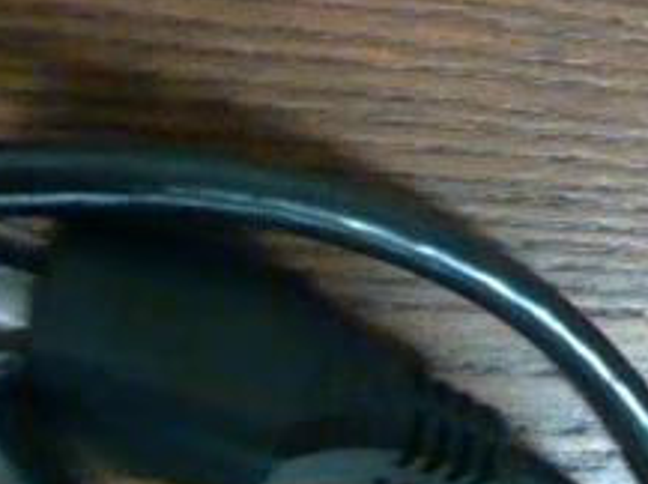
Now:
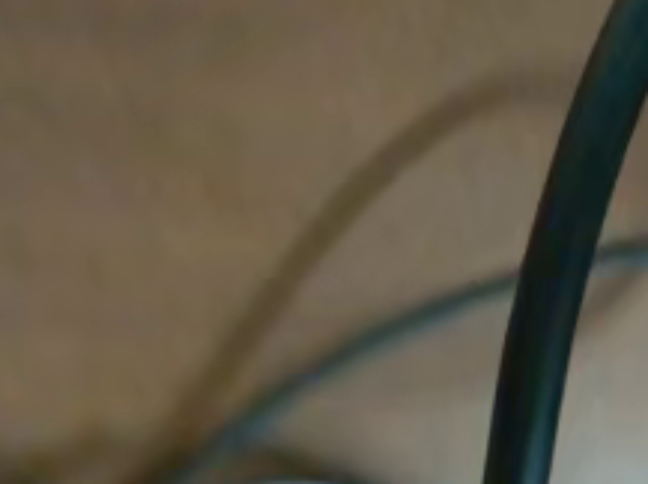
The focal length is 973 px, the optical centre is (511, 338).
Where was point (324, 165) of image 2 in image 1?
out of view
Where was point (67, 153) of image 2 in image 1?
out of view
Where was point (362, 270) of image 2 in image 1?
out of view
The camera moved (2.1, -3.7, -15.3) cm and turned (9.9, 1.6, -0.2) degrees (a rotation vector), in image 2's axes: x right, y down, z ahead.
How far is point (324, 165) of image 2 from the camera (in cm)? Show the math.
Match in image 1: out of view, so can't triangulate
Depth ≈ 23.9 cm
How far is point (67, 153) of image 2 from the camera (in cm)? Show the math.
Match in image 1: out of view, so can't triangulate
Depth ≈ 21.9 cm
